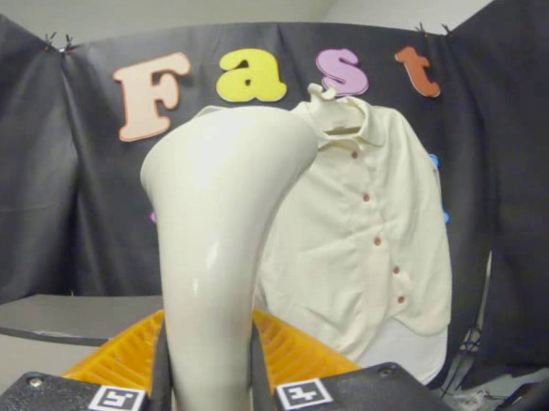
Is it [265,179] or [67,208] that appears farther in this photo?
[67,208]

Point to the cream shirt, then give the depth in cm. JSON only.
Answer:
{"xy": [368, 230], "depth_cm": 52.4}

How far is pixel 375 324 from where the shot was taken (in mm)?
481

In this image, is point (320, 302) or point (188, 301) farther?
point (320, 302)

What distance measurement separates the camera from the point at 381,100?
3.350ft

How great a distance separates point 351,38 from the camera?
106.2 cm

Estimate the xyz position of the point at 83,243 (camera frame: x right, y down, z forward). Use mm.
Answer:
(-502, 130, 706)

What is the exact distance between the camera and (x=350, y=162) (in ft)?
1.840

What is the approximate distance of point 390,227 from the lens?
529mm

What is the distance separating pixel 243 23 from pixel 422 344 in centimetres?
124.6

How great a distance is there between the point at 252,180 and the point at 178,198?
3.0 centimetres

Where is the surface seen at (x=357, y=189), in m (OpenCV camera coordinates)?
(0.151, -0.031, 0.543)

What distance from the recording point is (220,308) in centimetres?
10.5

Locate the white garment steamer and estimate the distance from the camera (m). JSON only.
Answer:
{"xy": [213, 250], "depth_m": 0.109}

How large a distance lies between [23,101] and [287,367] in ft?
3.145

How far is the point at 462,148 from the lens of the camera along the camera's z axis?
106.1 cm

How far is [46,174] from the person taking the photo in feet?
2.115

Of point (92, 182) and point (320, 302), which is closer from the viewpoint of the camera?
point (320, 302)

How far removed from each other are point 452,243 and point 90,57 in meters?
1.507
